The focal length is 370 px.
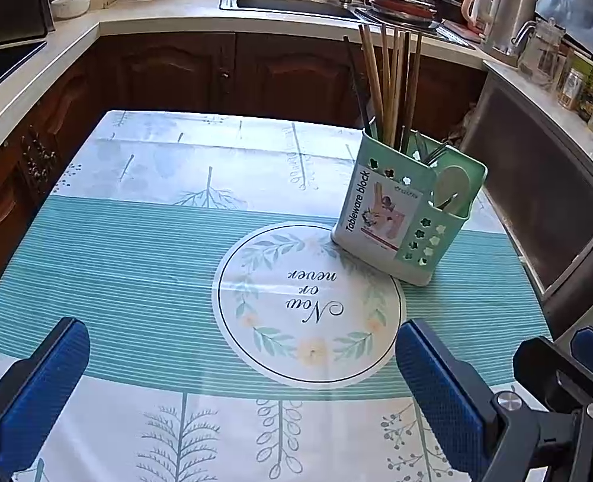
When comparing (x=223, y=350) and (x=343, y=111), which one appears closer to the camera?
(x=223, y=350)

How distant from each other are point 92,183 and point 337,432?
46.7cm

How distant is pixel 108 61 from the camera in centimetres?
94.6

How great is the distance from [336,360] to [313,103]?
1007 millimetres

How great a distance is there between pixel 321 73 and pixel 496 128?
649 millimetres

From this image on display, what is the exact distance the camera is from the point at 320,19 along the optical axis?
3.466 ft

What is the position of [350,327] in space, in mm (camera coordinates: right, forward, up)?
(59, 382, -93)

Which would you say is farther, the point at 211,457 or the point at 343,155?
the point at 343,155

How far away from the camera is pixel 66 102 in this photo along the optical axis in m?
0.757

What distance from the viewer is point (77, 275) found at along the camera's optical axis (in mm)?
367

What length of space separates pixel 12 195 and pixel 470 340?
785 millimetres

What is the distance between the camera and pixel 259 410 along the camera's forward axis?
304 millimetres

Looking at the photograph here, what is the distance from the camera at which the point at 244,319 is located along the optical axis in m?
0.368

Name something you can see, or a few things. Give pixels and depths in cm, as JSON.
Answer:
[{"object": "holder", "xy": [410, 217], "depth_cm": 38.9}]

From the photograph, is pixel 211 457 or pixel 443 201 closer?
pixel 211 457

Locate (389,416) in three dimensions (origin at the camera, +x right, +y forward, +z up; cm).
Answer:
(9.6, 31.9, -17.0)

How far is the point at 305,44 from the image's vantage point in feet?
3.397

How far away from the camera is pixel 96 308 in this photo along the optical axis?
341 millimetres
